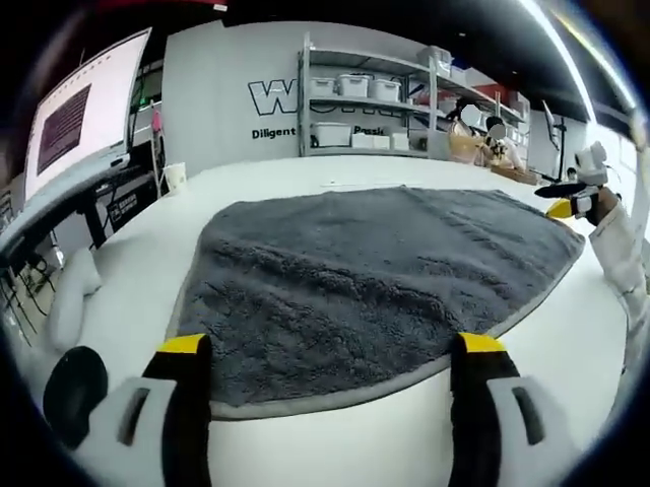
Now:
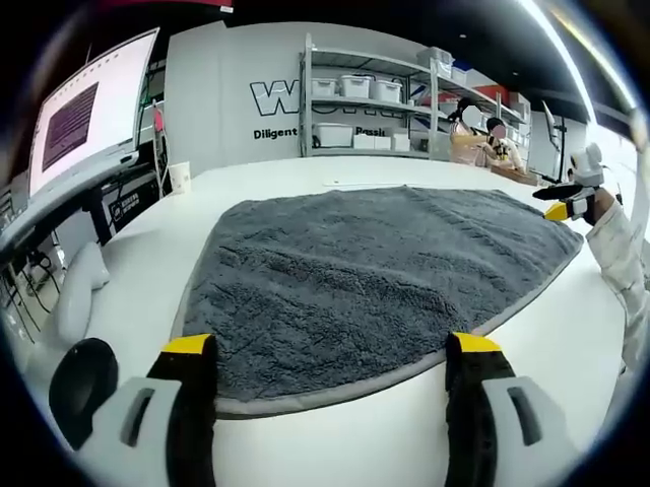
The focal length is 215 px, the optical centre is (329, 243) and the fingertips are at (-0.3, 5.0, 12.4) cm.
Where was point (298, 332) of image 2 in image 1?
[291, 335]
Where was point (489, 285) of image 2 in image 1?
[491, 292]
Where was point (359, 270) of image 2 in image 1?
[355, 272]
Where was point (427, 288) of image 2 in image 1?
[426, 294]
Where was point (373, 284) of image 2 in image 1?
[369, 288]
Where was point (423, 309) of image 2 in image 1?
[421, 317]
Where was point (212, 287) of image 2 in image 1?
[206, 287]
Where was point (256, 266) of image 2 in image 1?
[249, 268]
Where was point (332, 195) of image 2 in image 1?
[328, 196]
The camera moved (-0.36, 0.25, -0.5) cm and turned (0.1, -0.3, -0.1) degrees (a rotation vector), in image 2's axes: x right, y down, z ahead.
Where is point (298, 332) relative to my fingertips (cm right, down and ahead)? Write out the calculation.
Same point in image 1: (291, 335)
Lens distortion: small
With the camera's turn undone = (291, 335) rotated by (-0.1, 0.3, 0.1) degrees = (292, 335)
Disparity in x = 292 - 298 = -6 px, too small to triangulate
Depth ≈ 12.5 cm
Right of the camera ≈ -1.9 cm
Down from the camera ≈ 5.5 cm
From the fingertips = (right, down, depth) - fingertips = (-1.9, 5.5, 12.5) - (-0.3, 5.0, 12.4) = (-1.6, 0.5, 0.1) cm
Between the fingers? yes
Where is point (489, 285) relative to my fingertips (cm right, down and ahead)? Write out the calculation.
Same point in image 1: (491, 292)
Lens distortion: too large to triangulate
Depth ≈ 15.3 cm
Right of the camera ≈ 14.6 cm
Down from the camera ≈ 3.8 cm
From the fingertips = (right, down, depth) - fingertips = (14.6, 3.8, 15.3) - (-0.3, 5.0, 12.4) = (14.9, -1.2, 2.9) cm
Between the fingers? no
